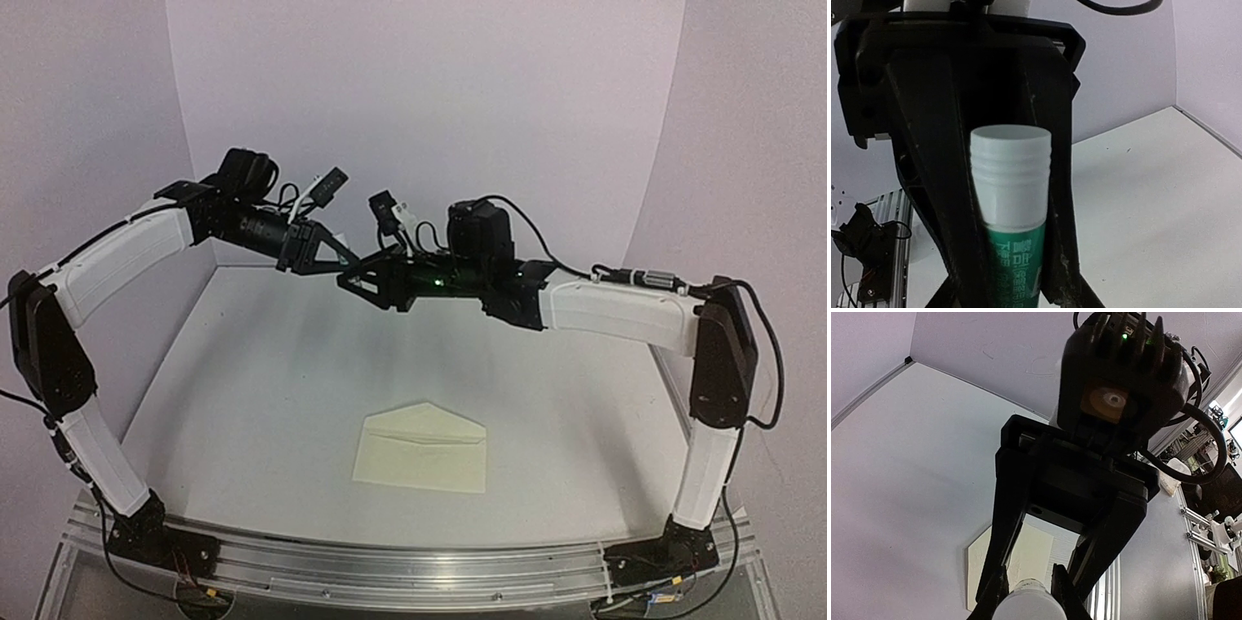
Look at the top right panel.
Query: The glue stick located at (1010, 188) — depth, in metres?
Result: 0.061 m or so.
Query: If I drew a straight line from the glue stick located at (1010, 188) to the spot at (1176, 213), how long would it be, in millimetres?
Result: They're about 459 mm apart.
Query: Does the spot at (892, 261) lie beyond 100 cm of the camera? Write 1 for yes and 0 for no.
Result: 0
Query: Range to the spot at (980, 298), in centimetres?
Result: That's 6.1 cm.
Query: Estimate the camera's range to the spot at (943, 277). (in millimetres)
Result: I'd say 437 mm.
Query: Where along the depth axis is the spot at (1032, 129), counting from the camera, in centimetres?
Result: Maybe 6.8 cm.
